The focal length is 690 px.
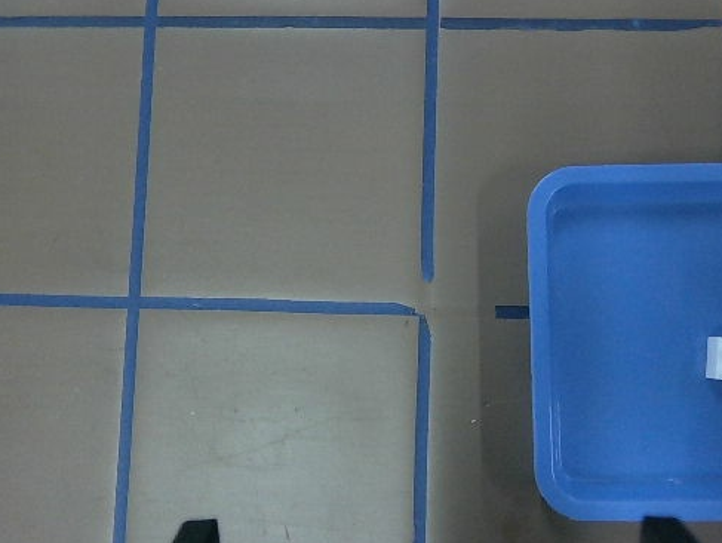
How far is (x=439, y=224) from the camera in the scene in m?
0.560

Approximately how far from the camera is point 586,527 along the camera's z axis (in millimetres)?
527

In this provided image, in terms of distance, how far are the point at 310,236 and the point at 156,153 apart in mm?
150

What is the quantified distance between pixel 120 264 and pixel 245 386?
147 mm

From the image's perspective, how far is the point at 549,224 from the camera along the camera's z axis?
545 millimetres

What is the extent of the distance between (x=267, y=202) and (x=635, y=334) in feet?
1.036

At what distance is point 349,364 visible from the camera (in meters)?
0.556

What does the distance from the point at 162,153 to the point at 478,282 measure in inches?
11.27

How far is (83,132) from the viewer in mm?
594

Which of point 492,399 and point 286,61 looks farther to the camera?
point 286,61

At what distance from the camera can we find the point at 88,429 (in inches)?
22.45

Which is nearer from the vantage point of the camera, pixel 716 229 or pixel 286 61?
pixel 716 229

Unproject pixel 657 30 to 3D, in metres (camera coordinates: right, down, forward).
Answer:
(0.244, -0.199, 0.558)

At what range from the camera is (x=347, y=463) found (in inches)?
21.62

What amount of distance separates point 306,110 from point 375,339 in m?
0.200

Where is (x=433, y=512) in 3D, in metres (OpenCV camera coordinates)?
(0.057, 0.191, 0.540)

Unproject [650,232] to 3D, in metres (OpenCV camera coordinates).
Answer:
(0.230, -0.031, 0.540)

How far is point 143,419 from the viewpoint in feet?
1.860

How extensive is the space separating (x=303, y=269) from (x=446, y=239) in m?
0.121

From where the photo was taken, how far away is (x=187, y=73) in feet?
1.937
